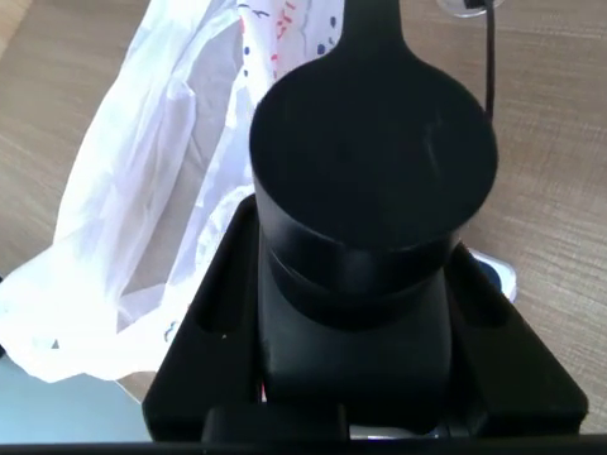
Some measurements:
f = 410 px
**Question:** What's the distance to the bag at (x=146, y=253) from the camera position?
**Answer:** 36.7 centimetres

**Question:** I'd like the distance from the camera to the surface at (x=577, y=183).
**Answer:** 24.8 centimetres

**Question:** the surface at (x=162, y=194) or the surface at (x=27, y=115) nearer to camera
**Answer:** The surface at (x=162, y=194)

